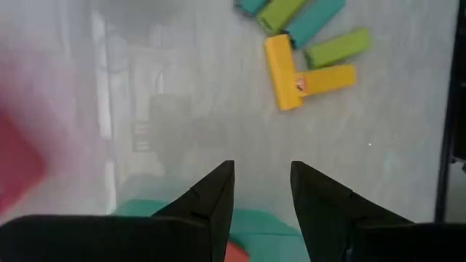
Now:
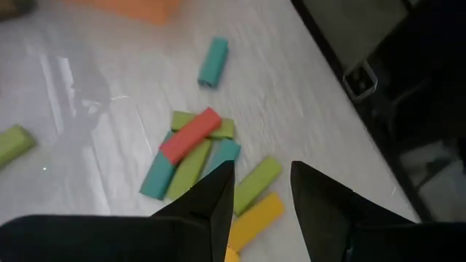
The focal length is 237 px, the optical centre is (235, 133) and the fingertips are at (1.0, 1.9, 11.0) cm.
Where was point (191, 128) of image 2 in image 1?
out of view
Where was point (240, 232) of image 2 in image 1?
[316, 81]
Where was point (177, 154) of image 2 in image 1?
out of view
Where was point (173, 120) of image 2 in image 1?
out of view
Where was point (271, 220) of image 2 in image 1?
[343, 85]
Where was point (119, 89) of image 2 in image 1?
out of view
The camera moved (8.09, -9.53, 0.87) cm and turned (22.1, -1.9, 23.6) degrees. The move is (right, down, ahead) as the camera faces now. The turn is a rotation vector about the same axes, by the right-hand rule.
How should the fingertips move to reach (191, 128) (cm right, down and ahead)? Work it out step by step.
Match in image 1: out of view, so can't triangulate
Depth by eye ~ 26.4 cm
Right of the camera = (x - centre x) * depth / focal length = (191 - 235) * 26.4 / 237 = -4.9 cm
Down from the camera = (y - centre y) * depth / focal length = (128 - 133) * 26.4 / 237 = -0.6 cm
Offset = (right, down, depth) - fingertips = (-4.9, -0.6, 26.4) - (1.0, 1.9, 11.0) = (-5.9, -2.5, 15.4) cm
Would closing now pinch that exact spot? no
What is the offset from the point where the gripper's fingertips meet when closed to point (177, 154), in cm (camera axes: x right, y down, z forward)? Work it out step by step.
Match in image 1: out of view, so can't triangulate
Depth by eye ~ 25.0 cm
Right of the camera = (x - centre x) * depth / focal length = (177 - 235) * 25.0 / 237 = -6.1 cm
Down from the camera = (y - centre y) * depth / focal length = (154 - 133) * 25.0 / 237 = 2.2 cm
Offset = (right, down, depth) - fingertips = (-6.1, 2.2, 25.0) - (1.0, 1.9, 11.0) = (-7.1, 0.3, 14.0) cm
Would closing now pinch that exact spot? no
